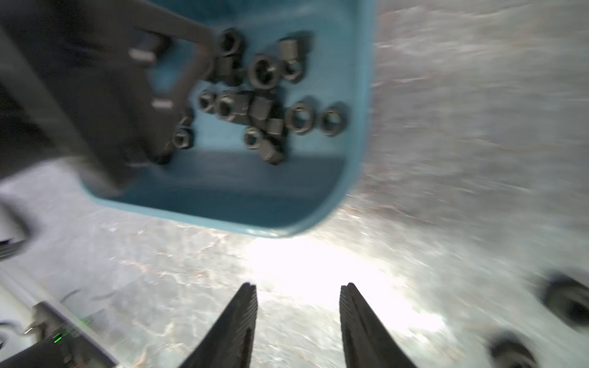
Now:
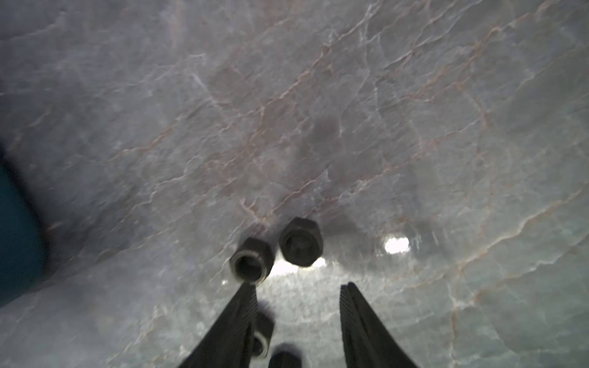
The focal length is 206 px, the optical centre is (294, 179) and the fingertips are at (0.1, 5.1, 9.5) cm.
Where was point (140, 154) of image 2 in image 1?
[493, 152]
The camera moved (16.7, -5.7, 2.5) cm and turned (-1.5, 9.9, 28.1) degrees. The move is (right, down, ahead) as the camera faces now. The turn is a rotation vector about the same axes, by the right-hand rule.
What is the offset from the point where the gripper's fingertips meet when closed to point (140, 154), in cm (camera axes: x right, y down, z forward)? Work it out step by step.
In image 1: (493, 152)
Lens distortion: small
Without the rotation = (493, 152) rotated by (1.5, -9.9, -28.1) degrees = (404, 78)
Shift in x = 404 − 140 = 264 px
Pixels from centre = 404 − 294 = 110 px
Depth = (focal length × move right − pixels from centre × move ahead) ÷ shift = (206 × 16.7 − 110 × 2.5) ÷ 264 = (3440.2 − 275) ÷ 264 = 3165.2 ÷ 264 = 12.0 cm
Right of the camera = (x − centre x) × depth ÷ focal length = (140 − 294) × 12.0 ÷ 206 = -9.0 cm
Down from the camera = (y − centre y) × depth ÷ focal length = (154 − 179) × 12.0 ÷ 206 = -1.5 cm
Offset = (right, down, depth) − fingertips = (-9.0, -1.5, 12.0) − (0.1, 5.1, 9.5) = (-9.1, -6.6, 2.5) cm
Between the fingers? no
